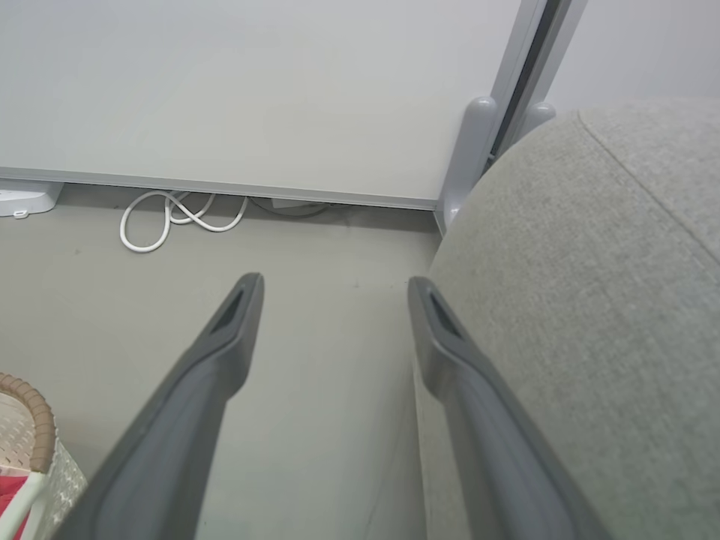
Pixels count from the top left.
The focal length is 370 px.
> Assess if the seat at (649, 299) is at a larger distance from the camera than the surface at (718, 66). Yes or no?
no
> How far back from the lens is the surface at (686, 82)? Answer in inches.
about 18.3 inches
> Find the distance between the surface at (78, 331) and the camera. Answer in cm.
about 43.1 centimetres
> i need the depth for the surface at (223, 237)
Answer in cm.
about 58.6 centimetres
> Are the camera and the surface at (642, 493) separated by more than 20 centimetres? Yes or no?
no
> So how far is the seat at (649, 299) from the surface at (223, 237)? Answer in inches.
about 22.3 inches
